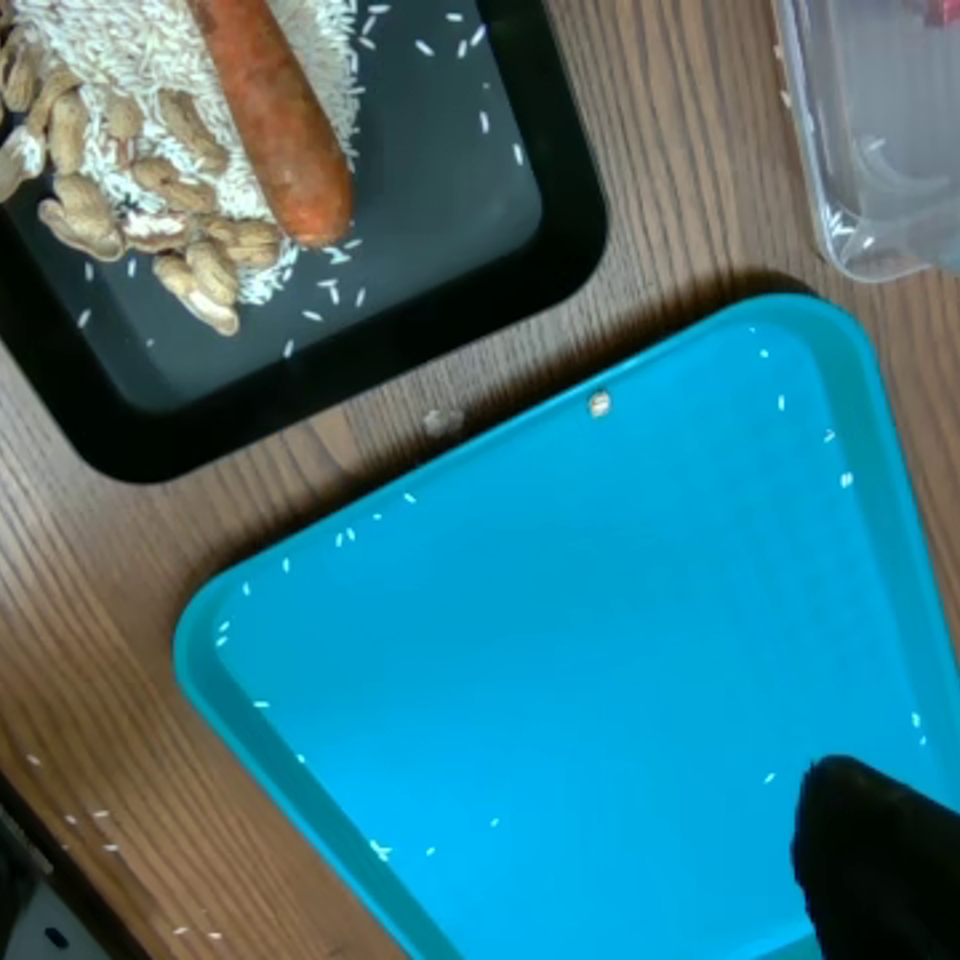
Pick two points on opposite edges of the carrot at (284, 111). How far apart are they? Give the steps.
Actual span: about 2.4 cm
Edge pixels: (239, 131), (315, 98)
Span in the image = sqrt((315 - 239)^2 + (131 - 98)^2) = 83 px
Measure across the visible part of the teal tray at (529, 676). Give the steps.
Actual span: about 30.8 cm
Edge pixels: (328, 860), (924, 550)
Span in the image = sqrt((924 - 328)^2 + (860 - 550)^2) = 672 px
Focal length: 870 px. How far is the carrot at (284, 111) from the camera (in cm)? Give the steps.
Distance from the camera = focal length * actual span / span in the image = 870 * 2.4 / 83 = 25.2 cm
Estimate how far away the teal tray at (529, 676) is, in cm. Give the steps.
Distance from the camera = focal length * actual span / span in the image = 870 * 30.8 / 672 = 39.9 cm
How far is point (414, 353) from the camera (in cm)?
29.9
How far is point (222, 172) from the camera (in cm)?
27.5
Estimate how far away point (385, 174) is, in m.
0.29
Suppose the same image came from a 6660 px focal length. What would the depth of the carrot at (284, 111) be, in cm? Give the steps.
Distance from the camera = focal length * actual span / span in the image = 6660 * 2.4 / 83 = 192.6 cm
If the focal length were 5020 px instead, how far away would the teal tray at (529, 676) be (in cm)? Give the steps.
Distance from the camera = focal length * actual span / span in the image = 5020 * 30.8 / 672 = 230.1 cm
